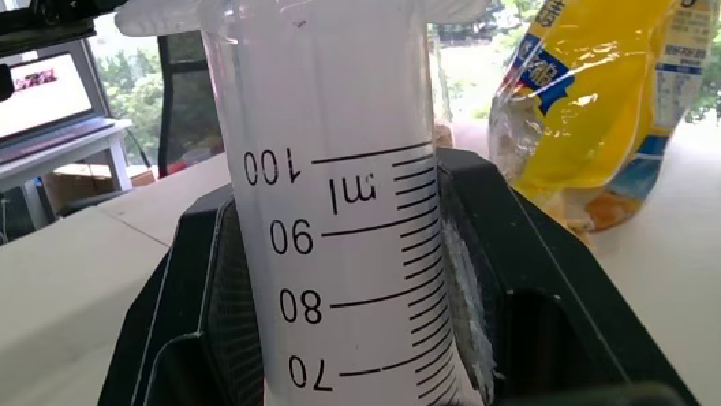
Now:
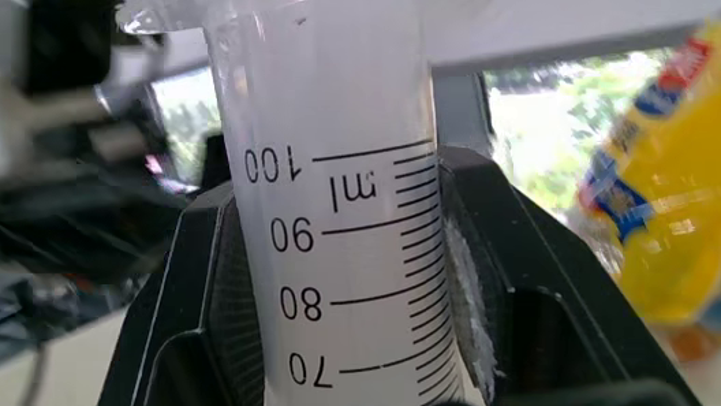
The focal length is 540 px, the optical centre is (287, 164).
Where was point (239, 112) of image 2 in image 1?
moved
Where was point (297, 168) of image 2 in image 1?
moved
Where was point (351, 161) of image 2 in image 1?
moved
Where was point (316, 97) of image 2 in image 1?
moved
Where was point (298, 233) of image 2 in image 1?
moved
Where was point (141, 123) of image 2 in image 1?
moved
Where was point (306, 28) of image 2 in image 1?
moved
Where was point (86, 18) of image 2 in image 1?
out of view
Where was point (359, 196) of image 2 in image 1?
moved
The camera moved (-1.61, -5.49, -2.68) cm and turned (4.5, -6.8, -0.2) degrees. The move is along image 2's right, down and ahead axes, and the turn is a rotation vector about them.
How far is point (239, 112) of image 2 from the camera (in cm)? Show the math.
Same point in image 1: it moved, so can't triangulate
Depth by eye ≈ 8.0 cm
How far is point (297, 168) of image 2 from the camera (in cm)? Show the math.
Same point in image 1: it moved, so can't triangulate
Depth by eye ≈ 7.7 cm
